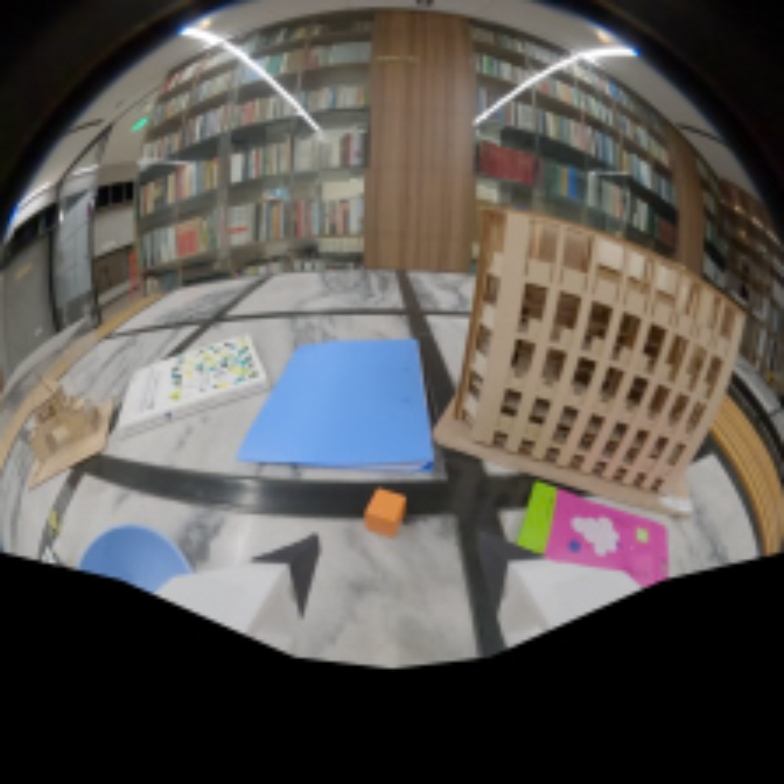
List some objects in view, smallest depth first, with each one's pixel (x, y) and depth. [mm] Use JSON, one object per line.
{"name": "pink and green notebook", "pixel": [558, 526], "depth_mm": 248}
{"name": "orange cube", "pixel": [386, 509], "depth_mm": 252}
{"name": "blue folder", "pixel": [355, 404], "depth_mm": 411}
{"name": "white patterned book", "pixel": [218, 372], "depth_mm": 461}

